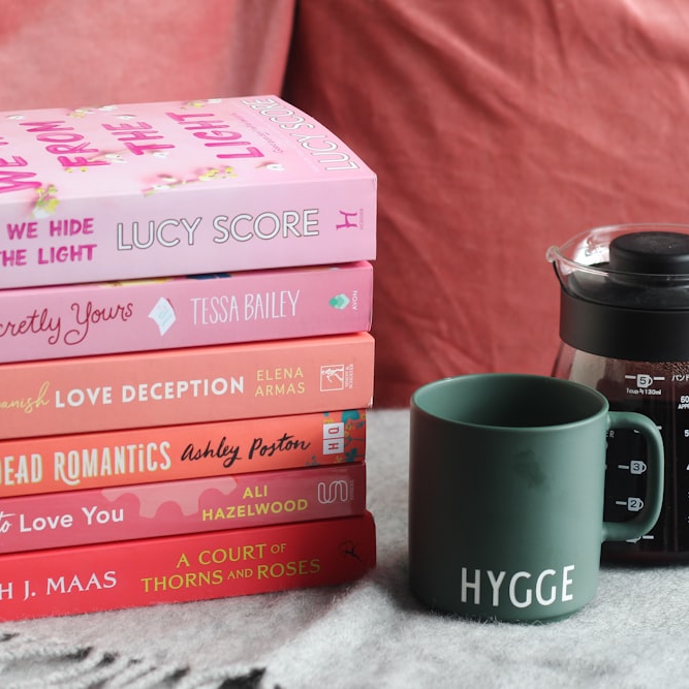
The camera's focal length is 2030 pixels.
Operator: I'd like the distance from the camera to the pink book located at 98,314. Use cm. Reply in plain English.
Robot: Looks like 80.5 centimeters.
